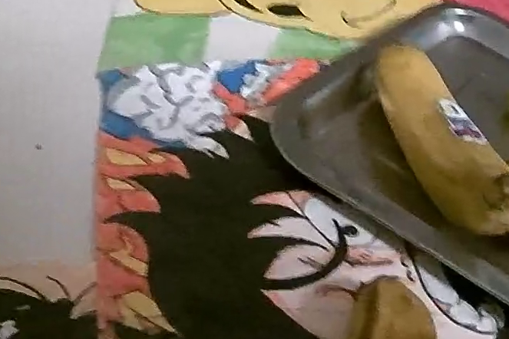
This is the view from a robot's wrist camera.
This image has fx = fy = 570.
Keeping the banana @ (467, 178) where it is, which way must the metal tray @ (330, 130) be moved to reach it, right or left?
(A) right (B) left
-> (A) right
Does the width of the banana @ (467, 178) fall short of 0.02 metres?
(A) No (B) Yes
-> (A) No
